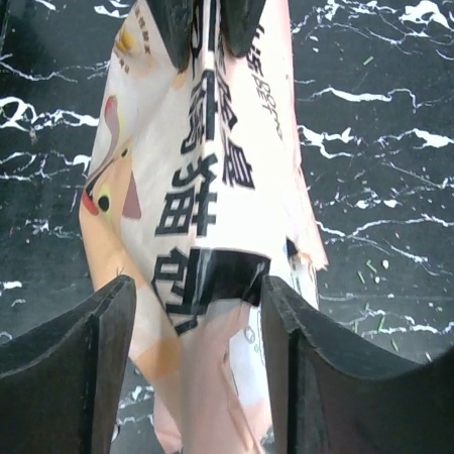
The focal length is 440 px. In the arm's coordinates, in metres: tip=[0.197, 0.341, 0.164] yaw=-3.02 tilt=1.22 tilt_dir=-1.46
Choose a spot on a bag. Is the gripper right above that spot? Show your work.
Bag: pixel (195, 213)
Spot straight below the gripper: (195, 285)
Error right in the image ≈ -0.001 m
Error up in the image ≈ 0.019 m
Image right, in the arm's axes = (cos(yaw), sin(yaw)) = (cos(-3.02), sin(-3.02)) = (-0.993, -0.121)
Image up, in the arm's axes = (-sin(yaw), cos(yaw)) = (0.121, -0.993)
Move = error right × image right + error up × image up = -0.001 × (-0.993, -0.121) + 0.019 × (0.121, -0.993) = (0.003, -0.019) m
New position = tip + move = (0.197, 0.341) + (0.003, -0.019) = (0.200, 0.322) m
Length of the move = √(0.003² + (-0.019)²) = 0.019 m
Lined up (within 0.02 m)? 0.019 < 0.02, so yes
